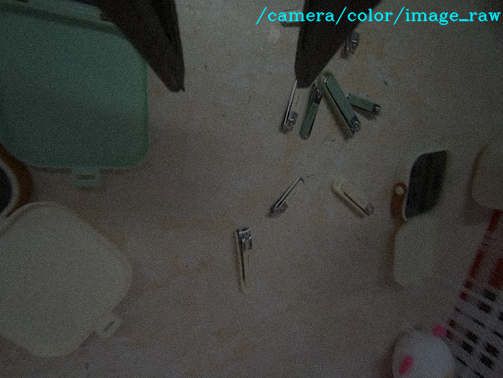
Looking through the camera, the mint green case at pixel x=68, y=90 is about 0.173 m away.
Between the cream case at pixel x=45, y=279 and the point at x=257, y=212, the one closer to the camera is the cream case at pixel x=45, y=279.
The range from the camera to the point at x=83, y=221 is 0.184 m.
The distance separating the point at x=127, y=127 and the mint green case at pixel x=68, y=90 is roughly 0.049 m.
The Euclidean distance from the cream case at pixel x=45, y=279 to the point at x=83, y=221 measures 0.059 m.
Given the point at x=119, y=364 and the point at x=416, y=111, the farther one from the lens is the point at x=416, y=111.
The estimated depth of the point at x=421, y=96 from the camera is 0.334 m.
